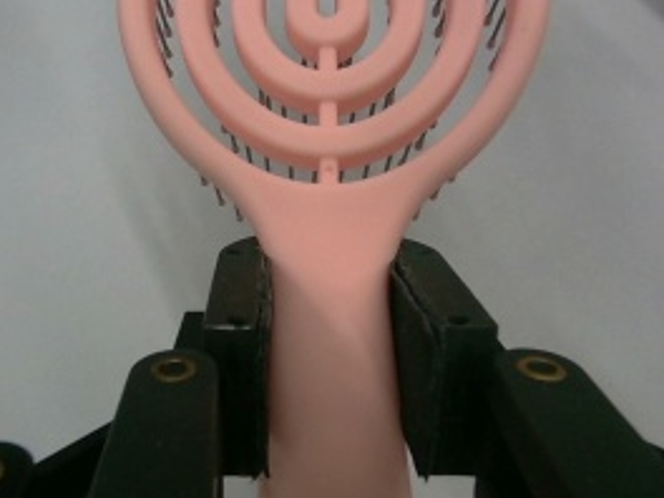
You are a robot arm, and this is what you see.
The camera is separated from the handle near (333, 325) by 7.6 cm.
In this image, the depth of the point at (340, 474) is roughly 7.1 cm.
From the lens, the point at (363, 378) is about 7.5 cm away.
The distance between the camera and the point at (194, 189) comes out to 16.6 cm.
Ranking the point at (69, 184) and the point at (376, 182) by depth, the farther comes out as the point at (69, 184).
